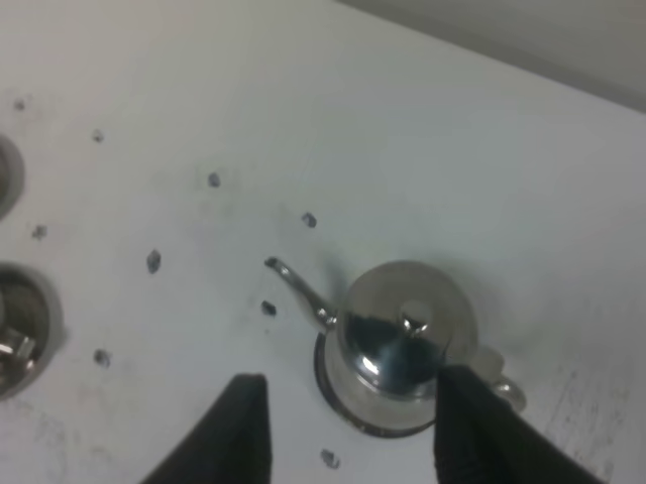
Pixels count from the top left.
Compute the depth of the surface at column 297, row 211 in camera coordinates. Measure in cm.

44.3cm

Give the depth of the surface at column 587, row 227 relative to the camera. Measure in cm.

44.5cm

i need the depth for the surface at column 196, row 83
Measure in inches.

19.0in

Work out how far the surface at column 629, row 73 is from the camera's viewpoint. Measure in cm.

50.1cm

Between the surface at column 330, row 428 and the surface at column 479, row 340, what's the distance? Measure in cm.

11.4cm

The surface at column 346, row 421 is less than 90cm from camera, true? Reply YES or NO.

YES

